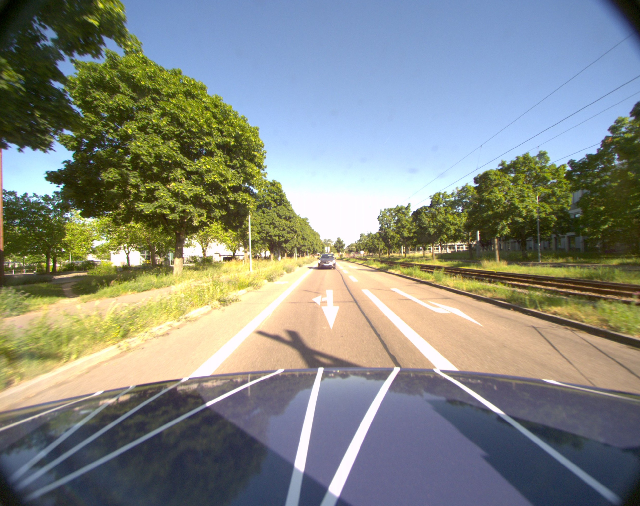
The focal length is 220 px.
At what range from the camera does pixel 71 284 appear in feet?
59.7

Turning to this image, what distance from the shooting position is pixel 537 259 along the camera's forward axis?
2789 centimetres

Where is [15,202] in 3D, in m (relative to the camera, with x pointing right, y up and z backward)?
(-35.77, 6.16, -26.30)

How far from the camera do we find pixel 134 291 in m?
8.78

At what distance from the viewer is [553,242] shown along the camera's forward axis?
149 ft

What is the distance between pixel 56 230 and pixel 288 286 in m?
36.8

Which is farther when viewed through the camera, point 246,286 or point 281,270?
point 281,270

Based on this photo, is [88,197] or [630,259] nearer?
[88,197]

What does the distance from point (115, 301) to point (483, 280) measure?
17.9 m

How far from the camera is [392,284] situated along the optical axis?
456 inches

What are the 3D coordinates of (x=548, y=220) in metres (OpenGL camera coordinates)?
(27.30, 4.28, -27.05)

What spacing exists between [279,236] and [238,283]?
27940mm

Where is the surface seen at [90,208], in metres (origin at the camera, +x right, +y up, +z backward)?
(-12.87, 2.63, -12.54)

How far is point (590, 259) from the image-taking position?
1050 inches

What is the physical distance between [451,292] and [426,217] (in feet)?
78.7

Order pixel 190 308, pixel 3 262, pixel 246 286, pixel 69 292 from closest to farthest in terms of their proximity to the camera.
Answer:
1. pixel 190 308
2. pixel 246 286
3. pixel 69 292
4. pixel 3 262

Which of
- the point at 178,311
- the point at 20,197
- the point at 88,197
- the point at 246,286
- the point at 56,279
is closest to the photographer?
the point at 178,311

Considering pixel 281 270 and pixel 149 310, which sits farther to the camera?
pixel 281 270

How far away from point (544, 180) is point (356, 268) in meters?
28.9

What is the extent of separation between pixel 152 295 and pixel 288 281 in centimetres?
658

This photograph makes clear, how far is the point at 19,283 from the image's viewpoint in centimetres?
1617

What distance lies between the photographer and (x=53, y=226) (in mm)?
28616

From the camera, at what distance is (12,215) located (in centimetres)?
2560
